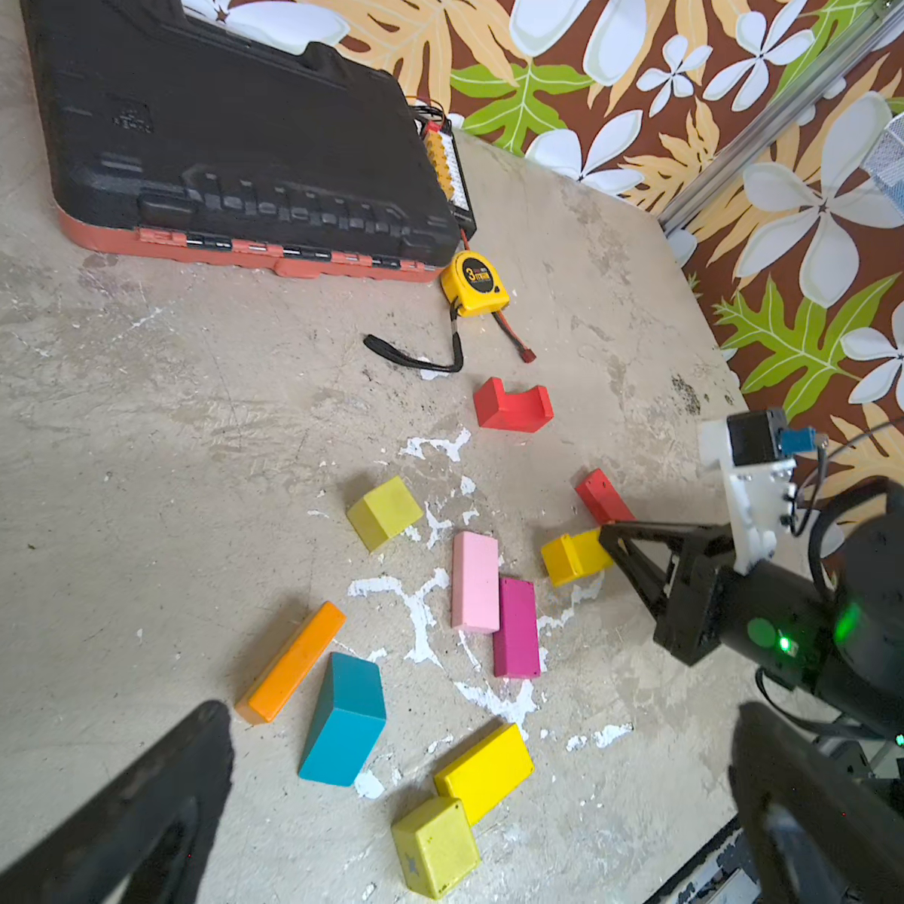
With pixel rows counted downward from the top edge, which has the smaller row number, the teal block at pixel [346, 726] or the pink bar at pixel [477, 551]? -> the pink bar
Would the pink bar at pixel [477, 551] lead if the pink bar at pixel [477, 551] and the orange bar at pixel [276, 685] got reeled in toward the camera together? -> no
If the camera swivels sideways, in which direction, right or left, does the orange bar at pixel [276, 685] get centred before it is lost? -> left
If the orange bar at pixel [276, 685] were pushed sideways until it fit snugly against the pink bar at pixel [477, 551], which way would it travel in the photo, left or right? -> right
